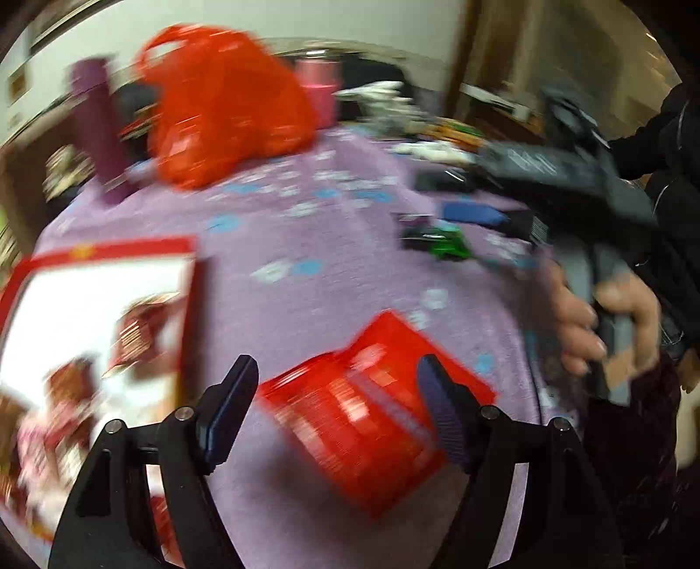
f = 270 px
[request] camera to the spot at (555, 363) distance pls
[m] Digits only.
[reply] 0.195
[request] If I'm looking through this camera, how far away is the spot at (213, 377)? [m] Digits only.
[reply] 0.163
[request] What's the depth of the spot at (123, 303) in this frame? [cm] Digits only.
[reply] 17.8
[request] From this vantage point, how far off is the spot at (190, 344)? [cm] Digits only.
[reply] 17.5
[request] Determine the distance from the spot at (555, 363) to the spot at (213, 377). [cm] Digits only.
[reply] 30.5
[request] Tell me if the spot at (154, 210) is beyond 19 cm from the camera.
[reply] yes
